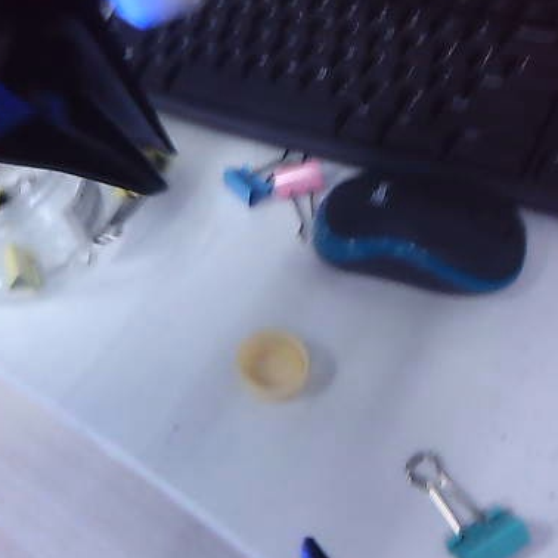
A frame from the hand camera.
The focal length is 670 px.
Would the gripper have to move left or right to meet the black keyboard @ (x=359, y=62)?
Right
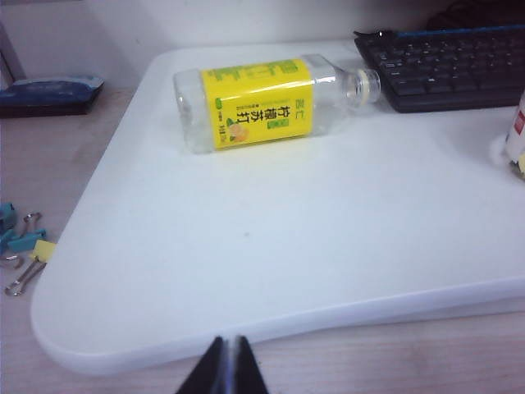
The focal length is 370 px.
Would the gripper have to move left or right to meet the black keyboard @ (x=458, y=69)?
Right
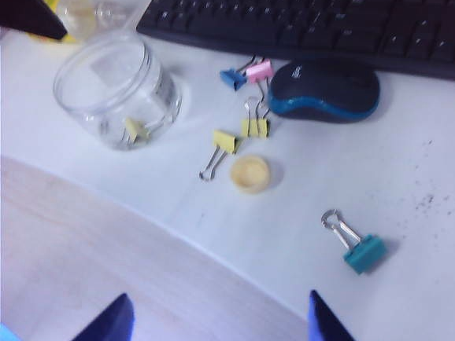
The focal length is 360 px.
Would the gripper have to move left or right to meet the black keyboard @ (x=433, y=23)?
Right
